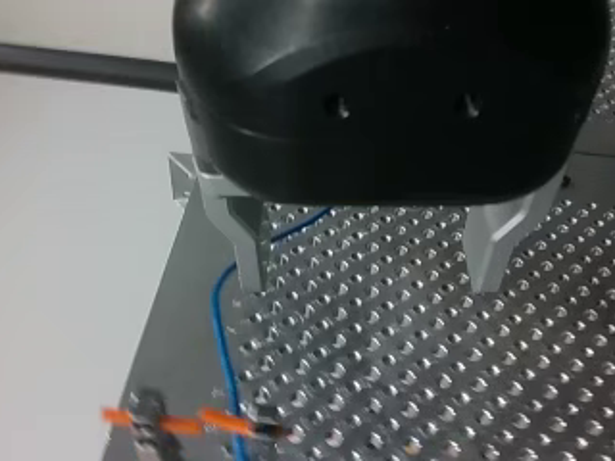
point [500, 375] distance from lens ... 0.33 m
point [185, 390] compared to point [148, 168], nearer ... point [185, 390]
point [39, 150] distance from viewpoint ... 0.47 m
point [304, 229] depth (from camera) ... 0.41 m
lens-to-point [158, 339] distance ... 0.34 m
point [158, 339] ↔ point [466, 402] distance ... 0.18 m
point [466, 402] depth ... 0.32 m
